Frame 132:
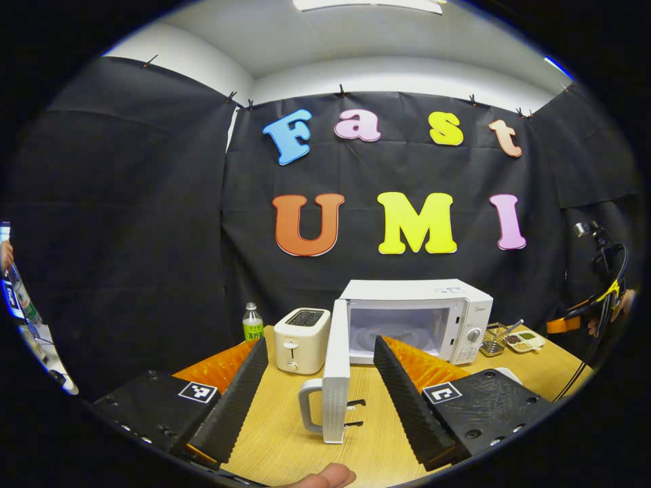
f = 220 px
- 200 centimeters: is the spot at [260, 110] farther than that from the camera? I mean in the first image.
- No
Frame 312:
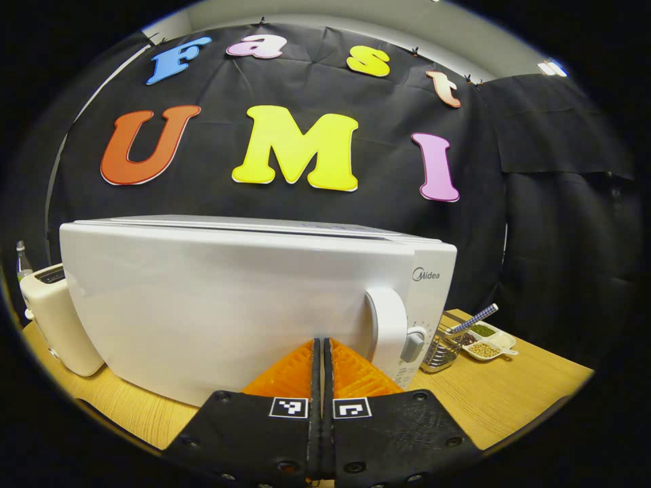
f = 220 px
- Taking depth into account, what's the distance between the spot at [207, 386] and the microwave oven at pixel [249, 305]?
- 11 centimeters
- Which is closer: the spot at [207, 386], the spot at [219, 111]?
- The spot at [207, 386]
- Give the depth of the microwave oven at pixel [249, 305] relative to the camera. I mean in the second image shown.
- 13 centimeters
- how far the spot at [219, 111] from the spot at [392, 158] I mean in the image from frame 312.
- 52 centimeters
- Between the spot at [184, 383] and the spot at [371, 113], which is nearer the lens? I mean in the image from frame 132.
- The spot at [184, 383]
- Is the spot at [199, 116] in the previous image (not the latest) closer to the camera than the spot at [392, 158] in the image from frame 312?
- No
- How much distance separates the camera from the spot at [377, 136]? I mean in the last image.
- 55 centimeters
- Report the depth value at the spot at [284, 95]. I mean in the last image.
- 49 centimeters
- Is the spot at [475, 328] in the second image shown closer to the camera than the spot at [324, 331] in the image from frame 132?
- Yes
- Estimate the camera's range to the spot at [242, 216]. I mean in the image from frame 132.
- 92 centimeters
